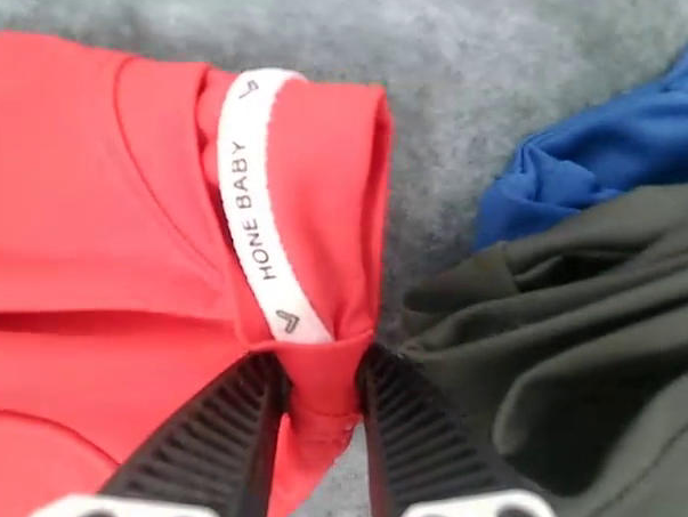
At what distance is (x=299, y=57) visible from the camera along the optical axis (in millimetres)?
135

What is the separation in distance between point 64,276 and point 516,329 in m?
0.10

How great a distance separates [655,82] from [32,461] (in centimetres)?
19.5

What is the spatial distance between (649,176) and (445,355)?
7.8 centimetres

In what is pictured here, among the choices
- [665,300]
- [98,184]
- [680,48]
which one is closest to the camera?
[665,300]

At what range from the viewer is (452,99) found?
0.460 ft

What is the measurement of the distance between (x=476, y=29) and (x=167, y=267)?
0.334 ft

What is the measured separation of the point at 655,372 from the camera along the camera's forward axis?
8.9 centimetres

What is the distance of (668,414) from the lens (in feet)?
0.29

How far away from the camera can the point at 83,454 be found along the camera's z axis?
136 millimetres

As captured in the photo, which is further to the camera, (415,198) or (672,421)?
(415,198)

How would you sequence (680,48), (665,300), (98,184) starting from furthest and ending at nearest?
(680,48) > (98,184) > (665,300)

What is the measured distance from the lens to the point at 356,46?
0.14 m

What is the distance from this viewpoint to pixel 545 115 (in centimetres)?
14.3

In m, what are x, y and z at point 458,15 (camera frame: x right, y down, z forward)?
(0.030, -0.065, 0.137)

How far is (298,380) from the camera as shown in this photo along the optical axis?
116mm

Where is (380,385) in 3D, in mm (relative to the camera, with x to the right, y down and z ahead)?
(8, 28, 112)

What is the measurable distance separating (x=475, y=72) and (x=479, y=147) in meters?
0.02

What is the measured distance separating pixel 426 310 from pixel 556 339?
3.1 cm

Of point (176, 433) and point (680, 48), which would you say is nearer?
point (176, 433)

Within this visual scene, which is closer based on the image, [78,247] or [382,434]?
[382,434]

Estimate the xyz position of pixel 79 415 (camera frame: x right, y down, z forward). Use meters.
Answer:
(-0.068, 0.040, 0.134)

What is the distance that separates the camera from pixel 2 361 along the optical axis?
0.13 metres
